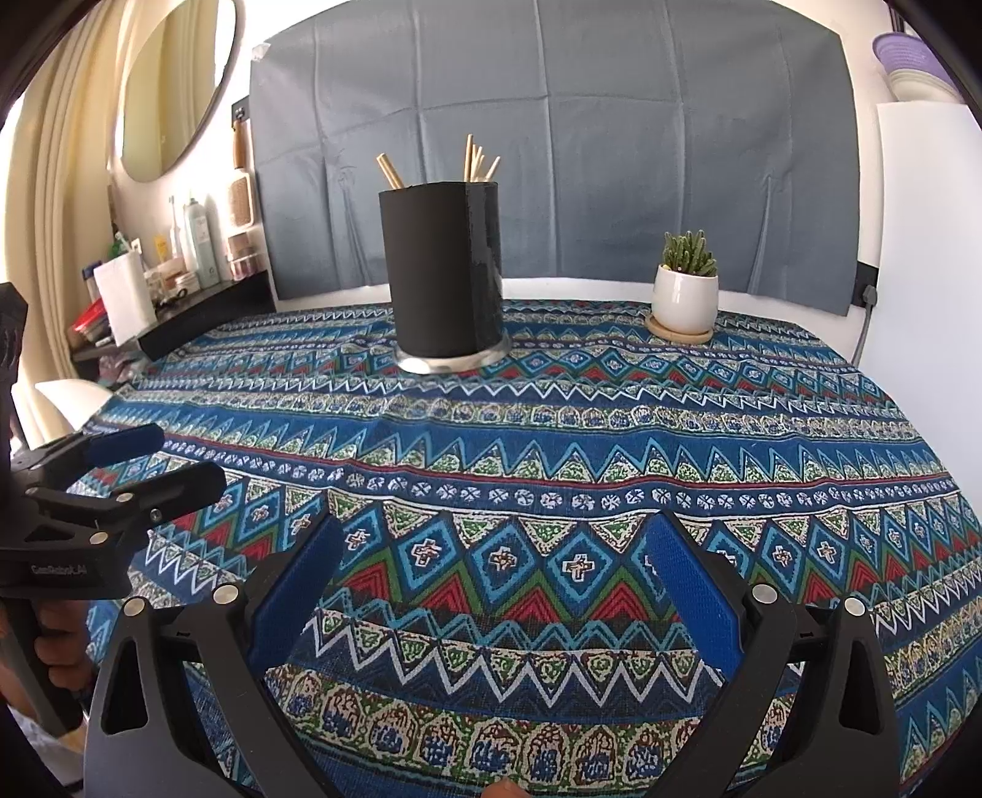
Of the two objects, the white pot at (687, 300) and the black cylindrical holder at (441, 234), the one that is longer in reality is the black cylindrical holder.
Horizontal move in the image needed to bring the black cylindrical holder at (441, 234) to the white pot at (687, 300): right.
